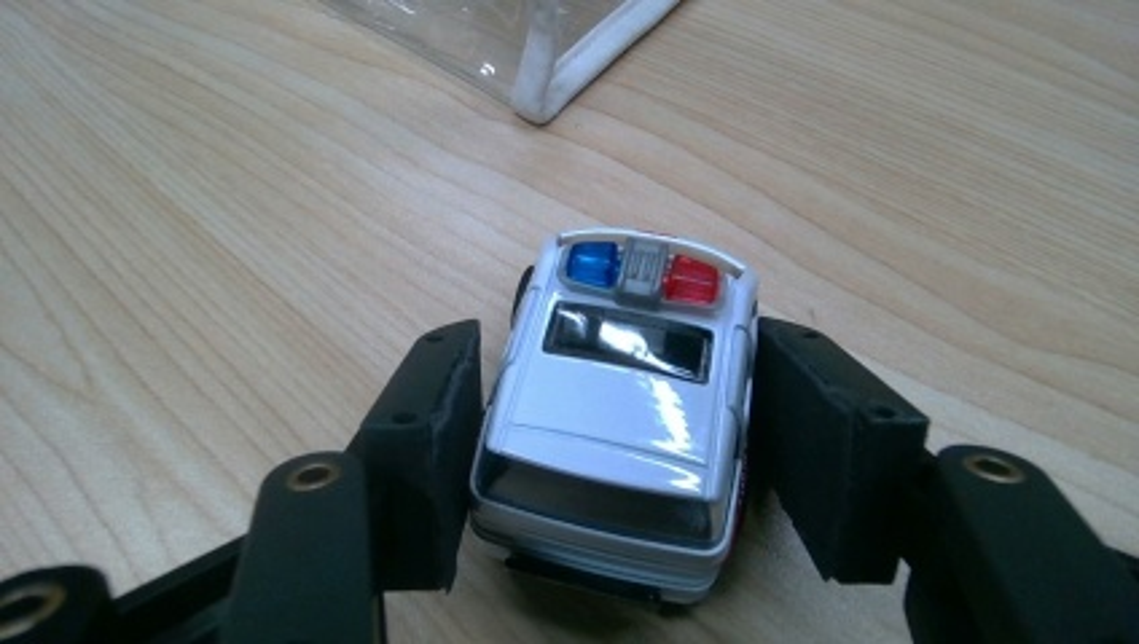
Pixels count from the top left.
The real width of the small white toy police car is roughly 0.032m.
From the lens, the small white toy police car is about 0.068m away.
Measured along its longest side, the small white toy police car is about 0.049m.
